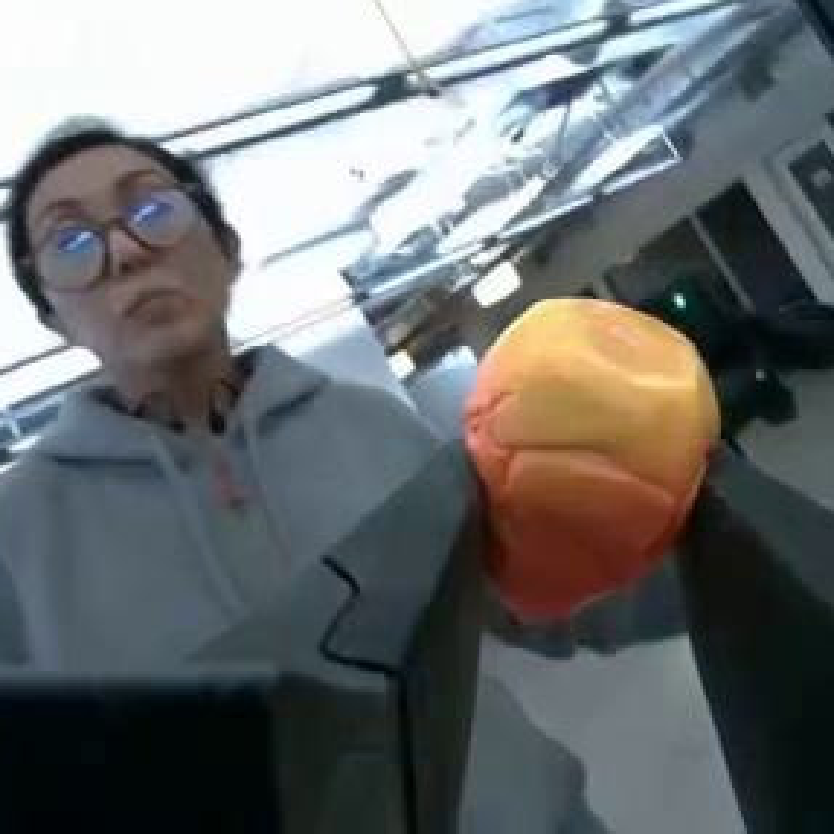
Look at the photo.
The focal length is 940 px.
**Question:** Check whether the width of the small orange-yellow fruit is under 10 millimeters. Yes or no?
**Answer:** no

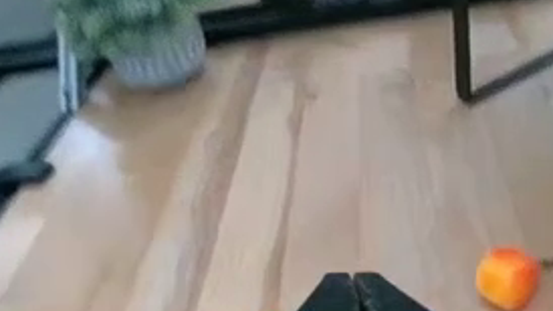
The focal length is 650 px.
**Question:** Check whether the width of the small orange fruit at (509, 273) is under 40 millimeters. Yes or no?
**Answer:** yes

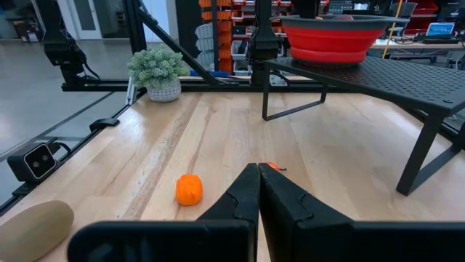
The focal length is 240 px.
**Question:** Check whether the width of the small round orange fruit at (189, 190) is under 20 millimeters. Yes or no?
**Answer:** no

